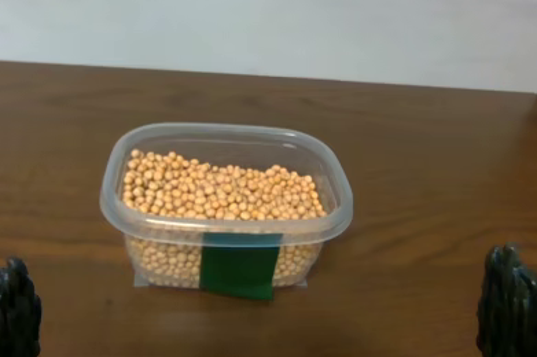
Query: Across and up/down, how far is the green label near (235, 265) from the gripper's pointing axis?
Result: 1 cm left; 11 cm down.
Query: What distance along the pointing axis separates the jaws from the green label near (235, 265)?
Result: Approx. 15 cm.
